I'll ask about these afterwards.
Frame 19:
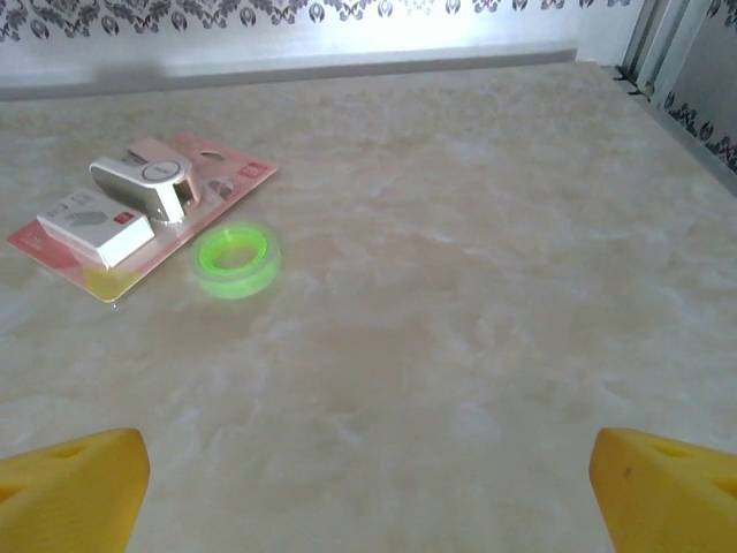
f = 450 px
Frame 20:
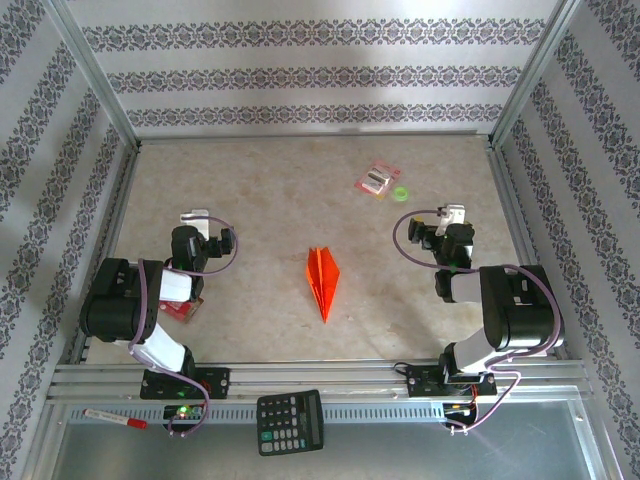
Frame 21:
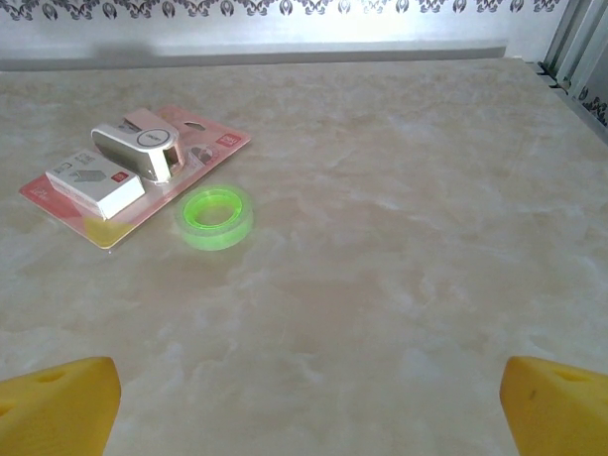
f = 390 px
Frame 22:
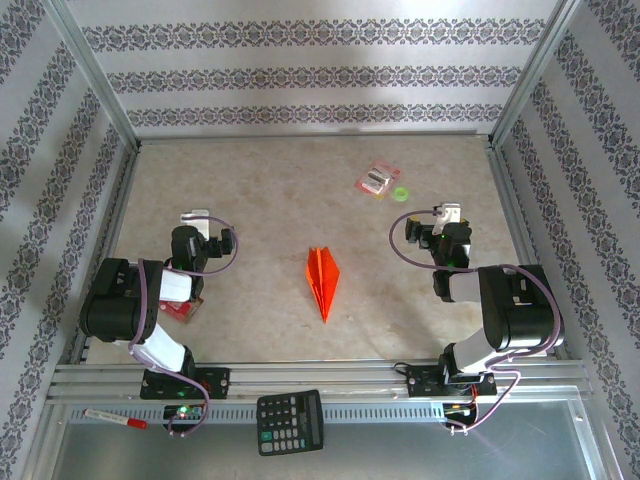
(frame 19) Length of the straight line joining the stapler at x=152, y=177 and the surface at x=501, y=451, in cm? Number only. 22.4
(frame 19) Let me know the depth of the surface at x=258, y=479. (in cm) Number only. 16.7
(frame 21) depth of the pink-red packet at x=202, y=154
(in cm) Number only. 28.8
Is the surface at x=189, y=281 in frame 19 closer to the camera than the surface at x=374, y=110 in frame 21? Yes
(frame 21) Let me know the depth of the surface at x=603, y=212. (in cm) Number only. 24.8
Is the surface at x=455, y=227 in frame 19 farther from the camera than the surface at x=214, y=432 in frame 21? Yes
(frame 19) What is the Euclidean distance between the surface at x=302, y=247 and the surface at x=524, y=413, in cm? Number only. 14.1
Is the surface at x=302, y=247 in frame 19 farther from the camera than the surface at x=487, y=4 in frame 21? No
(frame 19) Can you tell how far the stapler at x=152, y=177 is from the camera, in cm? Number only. 25.1
